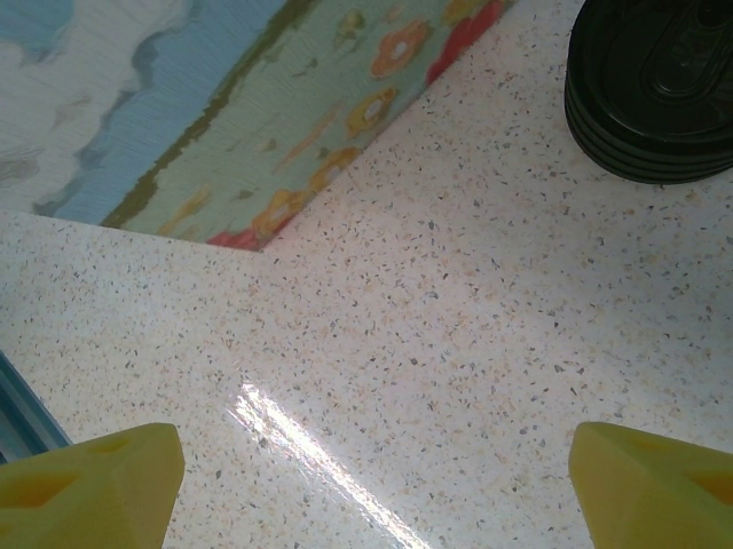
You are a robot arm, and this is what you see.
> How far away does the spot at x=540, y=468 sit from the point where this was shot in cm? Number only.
21.0
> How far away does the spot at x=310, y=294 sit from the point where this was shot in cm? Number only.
26.3
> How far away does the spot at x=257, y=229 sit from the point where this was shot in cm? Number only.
25.2
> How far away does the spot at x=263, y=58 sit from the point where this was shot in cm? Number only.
15.6
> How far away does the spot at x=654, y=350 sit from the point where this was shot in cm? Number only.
20.2
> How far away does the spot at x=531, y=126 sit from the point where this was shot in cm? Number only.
23.6
